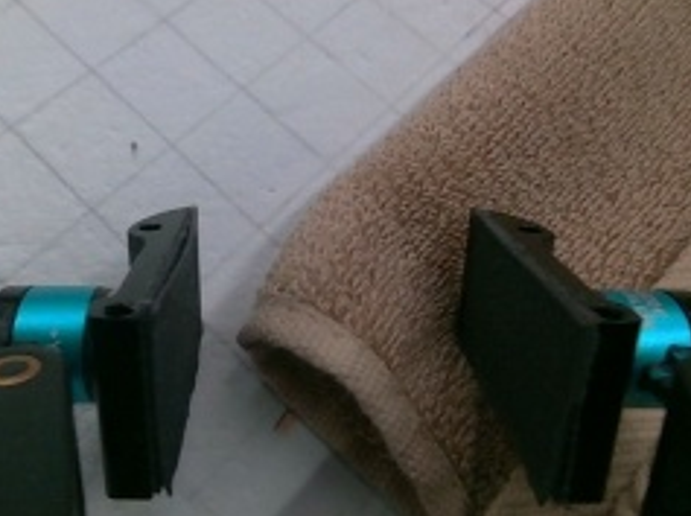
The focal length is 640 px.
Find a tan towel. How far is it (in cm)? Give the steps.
Location: (599, 126)
Endpoints: (454, 80), (690, 240)
Apparent span = sqrt((690 - 454)**2 + (240 - 80)**2) = 285 px
Actual span ~ 5.0 cm
Distance from the camera = focal length * actual span / apparent span = 640 * 5.0 / 285 = 11.2 cm
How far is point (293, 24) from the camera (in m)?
0.137
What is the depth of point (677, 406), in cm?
6.4
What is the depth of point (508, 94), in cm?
11.7
